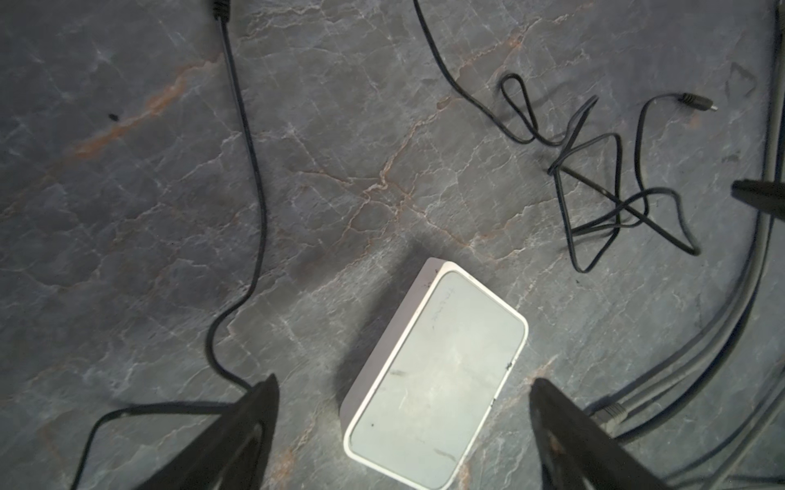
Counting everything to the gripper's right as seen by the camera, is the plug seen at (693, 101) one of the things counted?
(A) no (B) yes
B
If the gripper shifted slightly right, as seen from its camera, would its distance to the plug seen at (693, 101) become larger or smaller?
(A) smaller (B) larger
A
